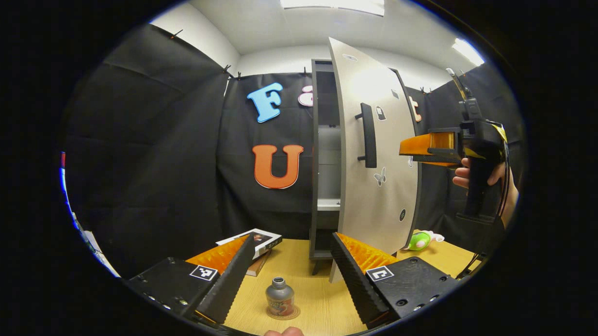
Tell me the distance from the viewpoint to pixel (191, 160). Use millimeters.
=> approx. 748 mm
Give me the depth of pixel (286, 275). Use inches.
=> approx. 18.7 in
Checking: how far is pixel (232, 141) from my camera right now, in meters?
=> approx. 0.946 m
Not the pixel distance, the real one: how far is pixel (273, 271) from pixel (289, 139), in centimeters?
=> approx. 84.2 cm
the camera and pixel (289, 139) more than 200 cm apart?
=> no
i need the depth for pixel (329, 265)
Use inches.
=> approx. 21.8 in
